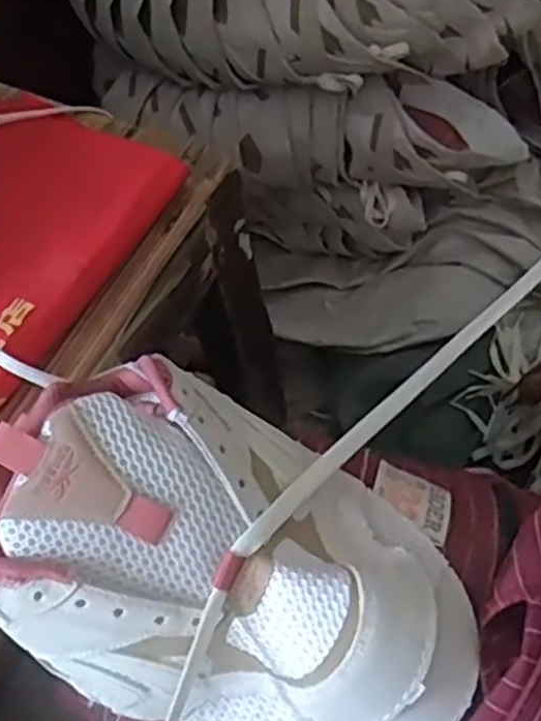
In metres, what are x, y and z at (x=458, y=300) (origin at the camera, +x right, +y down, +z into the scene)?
(0.210, -0.067, 0.859)

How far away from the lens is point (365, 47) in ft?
2.15

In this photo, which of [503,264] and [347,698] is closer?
[347,698]

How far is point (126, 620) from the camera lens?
32.2cm

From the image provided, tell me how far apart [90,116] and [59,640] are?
310 mm

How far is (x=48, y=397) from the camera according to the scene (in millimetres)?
373

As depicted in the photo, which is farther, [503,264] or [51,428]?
[503,264]

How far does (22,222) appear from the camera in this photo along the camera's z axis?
0.43 metres

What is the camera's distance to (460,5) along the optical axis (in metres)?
0.66

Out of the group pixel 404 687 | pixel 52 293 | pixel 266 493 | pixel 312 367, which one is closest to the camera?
pixel 404 687

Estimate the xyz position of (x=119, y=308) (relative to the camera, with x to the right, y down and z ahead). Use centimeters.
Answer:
(-8.2, -2.8, 42.5)

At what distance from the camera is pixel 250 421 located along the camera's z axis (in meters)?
0.38

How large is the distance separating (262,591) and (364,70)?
504 millimetres

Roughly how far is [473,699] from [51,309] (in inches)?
10.55

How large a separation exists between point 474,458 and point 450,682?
1.597 ft

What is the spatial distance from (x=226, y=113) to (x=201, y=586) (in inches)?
20.75

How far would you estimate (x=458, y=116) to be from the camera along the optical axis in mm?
851

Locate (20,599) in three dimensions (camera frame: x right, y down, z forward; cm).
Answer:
(-9.9, 9.5, 31.9)

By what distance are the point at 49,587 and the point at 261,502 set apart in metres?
0.09

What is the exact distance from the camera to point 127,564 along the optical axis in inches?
12.77

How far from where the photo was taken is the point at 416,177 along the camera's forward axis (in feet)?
2.61

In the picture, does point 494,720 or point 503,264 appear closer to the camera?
point 494,720

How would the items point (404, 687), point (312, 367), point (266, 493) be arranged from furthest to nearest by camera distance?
point (312, 367) → point (266, 493) → point (404, 687)
